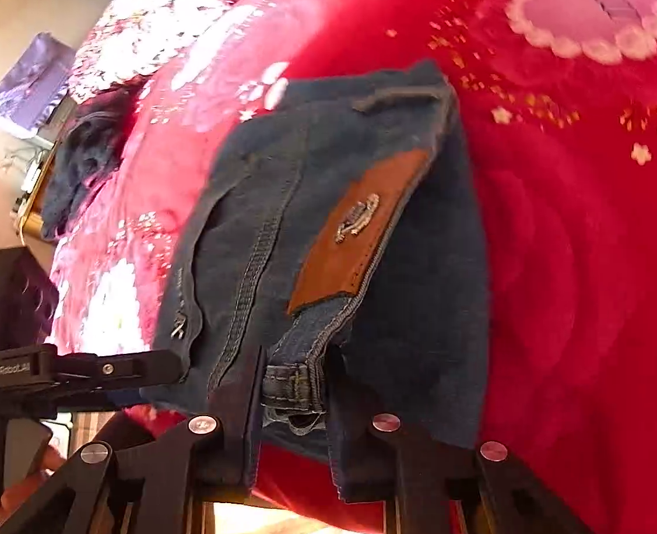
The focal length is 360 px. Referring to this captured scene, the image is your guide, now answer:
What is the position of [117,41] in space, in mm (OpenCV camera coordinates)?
(-563, -628, 717)

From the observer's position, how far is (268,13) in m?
0.459

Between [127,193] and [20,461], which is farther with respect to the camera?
[127,193]

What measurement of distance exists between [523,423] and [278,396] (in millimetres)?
108

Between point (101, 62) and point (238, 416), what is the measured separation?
3.631 feet

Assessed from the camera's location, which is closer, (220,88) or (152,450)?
(152,450)

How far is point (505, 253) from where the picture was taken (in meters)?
0.162

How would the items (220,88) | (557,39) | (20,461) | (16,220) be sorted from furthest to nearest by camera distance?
(16,220), (220,88), (557,39), (20,461)

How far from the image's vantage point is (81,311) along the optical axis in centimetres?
47.7

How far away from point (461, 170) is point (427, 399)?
11.5 cm

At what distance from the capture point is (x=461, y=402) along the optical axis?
0.144 metres

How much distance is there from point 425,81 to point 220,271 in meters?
0.182

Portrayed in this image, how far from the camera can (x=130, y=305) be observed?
364 mm

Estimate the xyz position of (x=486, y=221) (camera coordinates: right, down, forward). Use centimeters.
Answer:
(8.3, -2.3, 17.4)

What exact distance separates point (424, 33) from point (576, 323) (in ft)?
0.815

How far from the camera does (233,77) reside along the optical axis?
430 mm

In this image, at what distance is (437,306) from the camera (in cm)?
16.1

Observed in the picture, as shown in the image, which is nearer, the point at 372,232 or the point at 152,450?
the point at 152,450

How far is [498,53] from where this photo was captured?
19.9cm

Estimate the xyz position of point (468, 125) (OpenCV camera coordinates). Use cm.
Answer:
(8.8, -8.6, 19.8)

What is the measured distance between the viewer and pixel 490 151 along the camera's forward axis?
184 millimetres

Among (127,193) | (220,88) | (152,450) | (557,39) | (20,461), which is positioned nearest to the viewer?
(152,450)

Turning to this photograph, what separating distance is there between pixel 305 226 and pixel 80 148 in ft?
2.500
